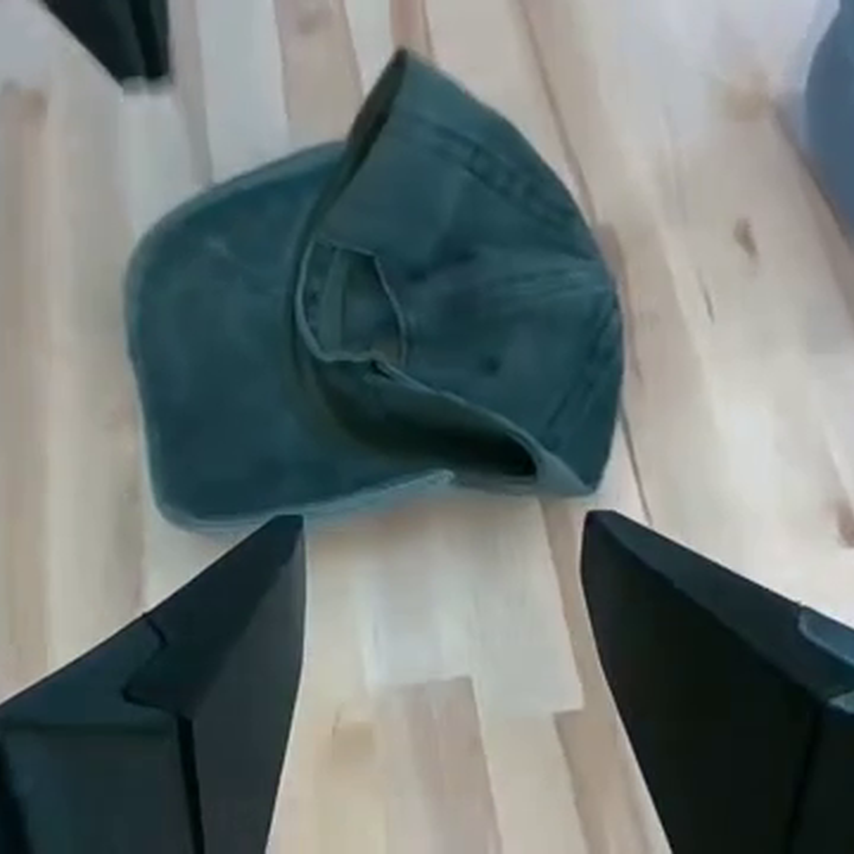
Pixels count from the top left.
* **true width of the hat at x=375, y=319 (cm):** 21.9
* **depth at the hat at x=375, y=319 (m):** 0.362
